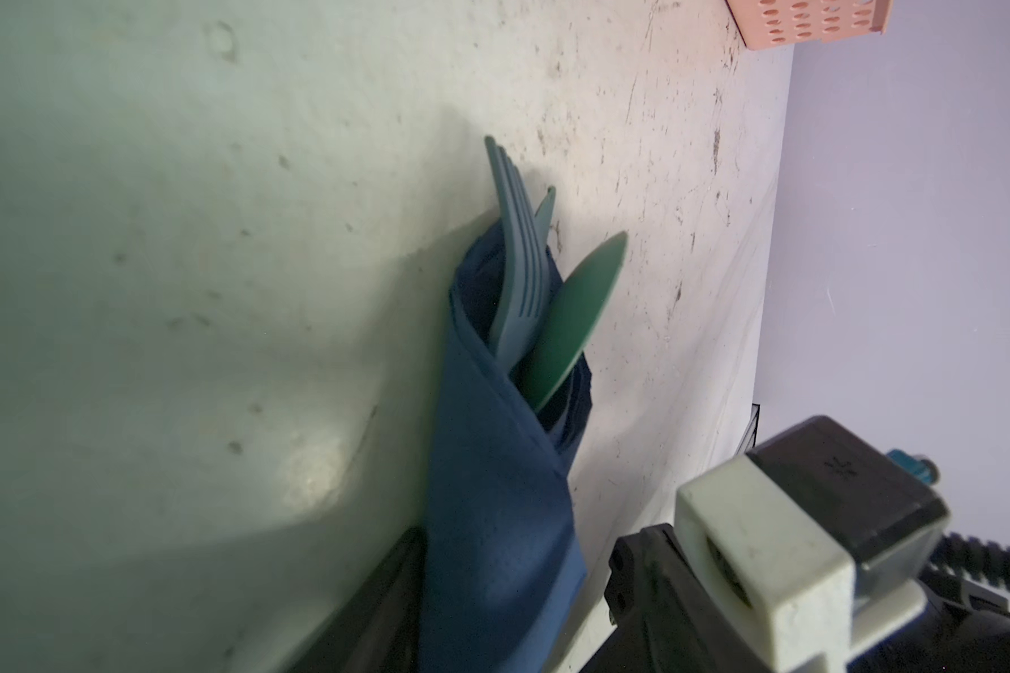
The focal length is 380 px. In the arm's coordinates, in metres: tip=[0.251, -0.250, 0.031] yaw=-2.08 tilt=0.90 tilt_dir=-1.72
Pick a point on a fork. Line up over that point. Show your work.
Fork: at (526, 281)
Going straight down, the gripper lands at: (529, 555)
Error right in the picture ≈ 0.006 m
Error up in the picture ≈ 0.062 m
Picture right, in the arm's axes = (cos(yaw), sin(yaw)) = (cos(-2.08), sin(-2.08)) = (-0.487, -0.873)
Picture up, in the arm's axes = (-sin(yaw), cos(yaw)) = (0.873, -0.487)
Move = error right * picture right + error up * picture up = 0.006 * (-0.487, -0.873) + 0.062 * (0.873, -0.487) = (0.051, -0.035) m
New position = tip + move = (0.251, -0.250) + (0.051, -0.035) = (0.302, -0.285) m
Distance to move = sqrt(0.051^2 + (-0.035)^2) = 0.062 m
Already lined up (within 0.02 m)? 0.062 >= 0.02, so no
